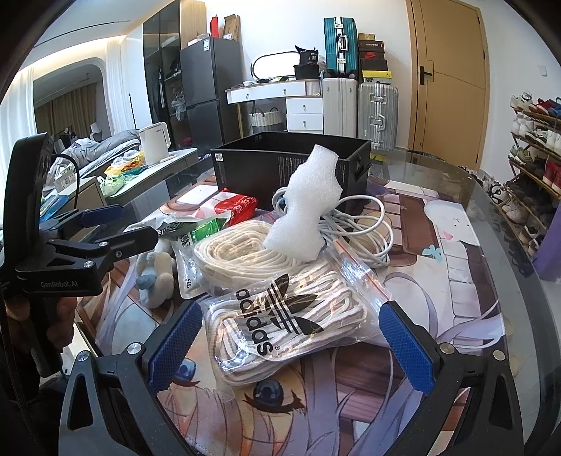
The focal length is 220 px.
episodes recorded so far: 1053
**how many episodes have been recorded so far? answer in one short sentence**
1053 episodes have been recorded so far.

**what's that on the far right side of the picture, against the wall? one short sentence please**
it's a rack with shelves full of shoes.

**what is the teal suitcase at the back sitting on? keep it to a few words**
on top of a silver suitcase

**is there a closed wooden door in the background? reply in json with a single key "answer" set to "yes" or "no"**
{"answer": "yes"}

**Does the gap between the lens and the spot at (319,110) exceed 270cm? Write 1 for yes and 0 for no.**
0

